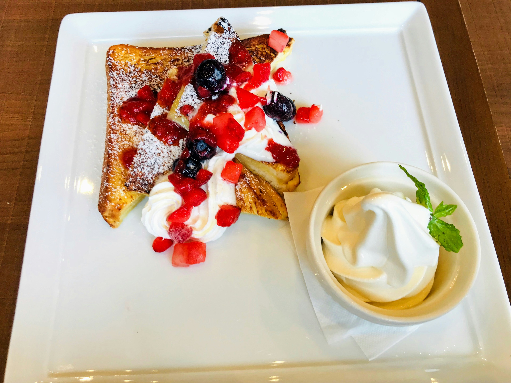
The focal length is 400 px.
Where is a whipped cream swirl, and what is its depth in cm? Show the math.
Pixel: (380, 246)
Opposite edges: (329, 216), (432, 279)
Span in pixels = √((432 - 329)² + (279 - 216)²) = 121 px
Actual span ≈ 5.7 cm
Depth = focal length · actual span / span in pixels = 400 · 5.7 / 121 = 18.8 cm
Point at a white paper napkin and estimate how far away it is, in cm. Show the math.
Pixel: (322, 299)
Opposite edges: (284, 193), (374, 357)
Span in pixels = √((374 - 284)² + (357 - 193)²) = 187 px
Actual span ≈ 10.0 cm
Depth = focal length · actual span / span in pixels = 400 · 10.0 / 187 = 21.4 cm
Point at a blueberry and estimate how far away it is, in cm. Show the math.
Pixel: (209, 78)
Opposite edges: (203, 98), (214, 59)
Span in pixels = √((214 - 203)² + (98 - 59)²) = 41 px
Actual span ≈ 2.3 cm
Depth = focal length · actual span / span in pixels = 400 · 2.3 / 41 = 22.4 cm
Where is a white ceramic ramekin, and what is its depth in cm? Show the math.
Pixel: (448, 262)
Opposite edges: (328, 183), (463, 297)
Span in pixels = √((463 - 328)² + (297 - 183)²) = 177 px
Actual span ≈ 8.6 cm
Depth = focal length · actual span / span in pixels = 400 · 8.6 / 177 = 19.4 cm
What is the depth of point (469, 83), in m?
0.294
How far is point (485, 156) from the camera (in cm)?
27.4
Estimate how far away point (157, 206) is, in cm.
22.8
